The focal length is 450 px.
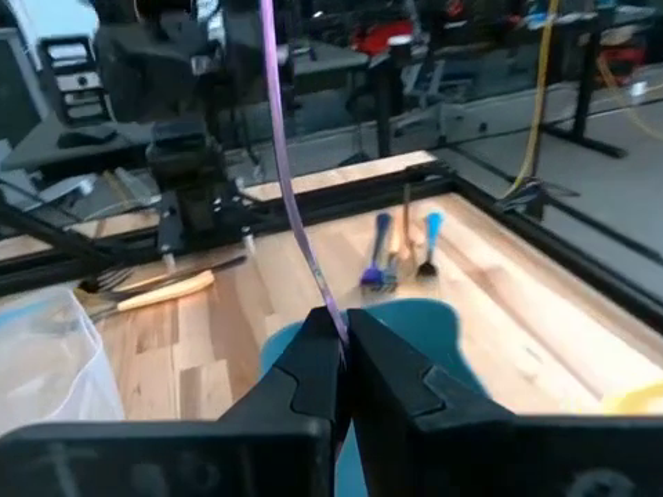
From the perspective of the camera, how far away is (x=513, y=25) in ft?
6.989

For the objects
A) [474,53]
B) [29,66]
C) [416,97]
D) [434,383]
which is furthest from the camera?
[416,97]

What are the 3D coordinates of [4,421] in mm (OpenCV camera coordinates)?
(-280, 148, 364)

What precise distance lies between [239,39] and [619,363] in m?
0.383

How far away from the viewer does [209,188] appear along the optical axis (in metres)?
0.571

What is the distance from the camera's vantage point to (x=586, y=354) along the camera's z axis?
383 mm

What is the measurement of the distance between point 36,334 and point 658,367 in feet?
1.898

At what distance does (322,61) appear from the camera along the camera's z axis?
946mm

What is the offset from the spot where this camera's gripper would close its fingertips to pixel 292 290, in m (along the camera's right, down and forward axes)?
(-0.048, 0.028, 0.389)

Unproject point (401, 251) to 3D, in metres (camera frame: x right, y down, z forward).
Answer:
(0.082, 0.004, 0.545)

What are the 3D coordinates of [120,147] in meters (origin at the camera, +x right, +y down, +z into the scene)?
(-0.416, -0.201, 0.858)

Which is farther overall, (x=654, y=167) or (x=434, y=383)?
(x=654, y=167)

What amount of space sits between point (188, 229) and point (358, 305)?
0.263 m

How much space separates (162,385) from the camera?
0.392 m

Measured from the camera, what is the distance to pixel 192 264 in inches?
21.97

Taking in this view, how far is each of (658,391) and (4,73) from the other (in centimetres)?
194.4

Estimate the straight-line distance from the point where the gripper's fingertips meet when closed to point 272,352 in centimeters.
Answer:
21.3

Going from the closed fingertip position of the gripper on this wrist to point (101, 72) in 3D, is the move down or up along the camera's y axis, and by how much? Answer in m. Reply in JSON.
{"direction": "up", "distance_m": 0.134}

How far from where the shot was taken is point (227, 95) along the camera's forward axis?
33.9 cm

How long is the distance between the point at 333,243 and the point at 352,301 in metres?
0.122

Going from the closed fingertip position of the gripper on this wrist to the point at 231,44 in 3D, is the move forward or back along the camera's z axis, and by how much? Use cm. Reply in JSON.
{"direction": "forward", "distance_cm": 20.0}

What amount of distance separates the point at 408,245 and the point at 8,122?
168.2cm

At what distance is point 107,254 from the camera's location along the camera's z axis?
555mm

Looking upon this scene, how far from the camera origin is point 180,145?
1.738 ft

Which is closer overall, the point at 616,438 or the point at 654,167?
the point at 616,438

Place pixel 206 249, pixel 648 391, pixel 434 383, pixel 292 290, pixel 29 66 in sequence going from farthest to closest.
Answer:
pixel 29 66 → pixel 206 249 → pixel 292 290 → pixel 648 391 → pixel 434 383

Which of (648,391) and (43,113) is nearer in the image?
(648,391)
